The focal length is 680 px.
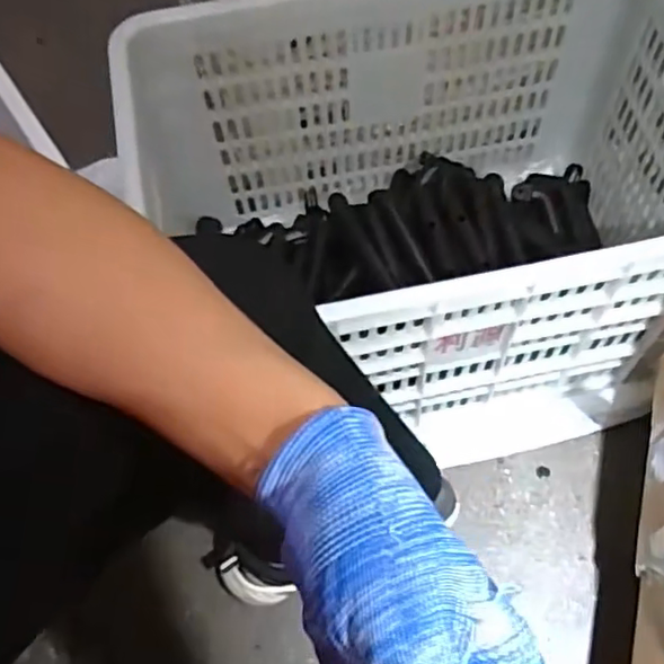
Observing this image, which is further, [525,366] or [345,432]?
[525,366]

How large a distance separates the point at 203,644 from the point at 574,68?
0.779 meters

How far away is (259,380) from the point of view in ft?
0.801

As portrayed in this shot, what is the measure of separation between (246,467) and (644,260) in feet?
1.456

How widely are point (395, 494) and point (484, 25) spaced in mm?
715

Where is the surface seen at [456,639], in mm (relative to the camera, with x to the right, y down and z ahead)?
(34, 84, 174)

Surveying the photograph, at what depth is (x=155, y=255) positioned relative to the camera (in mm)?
289

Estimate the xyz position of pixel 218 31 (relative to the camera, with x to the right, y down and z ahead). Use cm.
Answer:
(-11.0, -29.0, 73.2)

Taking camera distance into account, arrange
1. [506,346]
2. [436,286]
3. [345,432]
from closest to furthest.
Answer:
[345,432]
[436,286]
[506,346]

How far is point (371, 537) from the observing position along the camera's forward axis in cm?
18.8

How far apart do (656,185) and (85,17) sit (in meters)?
0.893

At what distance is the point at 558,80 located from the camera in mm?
864

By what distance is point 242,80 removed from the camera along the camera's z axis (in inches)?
31.17

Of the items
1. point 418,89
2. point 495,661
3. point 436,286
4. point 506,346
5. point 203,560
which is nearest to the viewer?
point 495,661

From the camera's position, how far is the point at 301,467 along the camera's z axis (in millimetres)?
218

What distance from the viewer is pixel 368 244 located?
813 millimetres

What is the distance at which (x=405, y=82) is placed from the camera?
2.729 ft

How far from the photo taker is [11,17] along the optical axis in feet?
3.971

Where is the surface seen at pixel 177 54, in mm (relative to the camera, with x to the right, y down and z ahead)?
(-153, -271, 742)

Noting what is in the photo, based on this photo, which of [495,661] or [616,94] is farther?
[616,94]

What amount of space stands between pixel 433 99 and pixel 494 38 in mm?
106

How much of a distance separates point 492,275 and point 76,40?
0.917 meters

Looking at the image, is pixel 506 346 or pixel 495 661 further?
pixel 506 346
